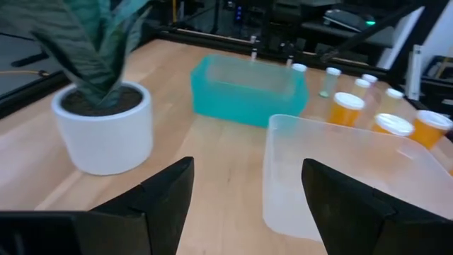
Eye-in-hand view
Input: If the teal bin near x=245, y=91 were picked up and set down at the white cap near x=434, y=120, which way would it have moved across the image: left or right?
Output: right
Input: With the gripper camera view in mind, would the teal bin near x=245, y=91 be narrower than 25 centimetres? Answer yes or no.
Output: yes
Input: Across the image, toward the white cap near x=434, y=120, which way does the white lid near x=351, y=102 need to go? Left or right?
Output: right
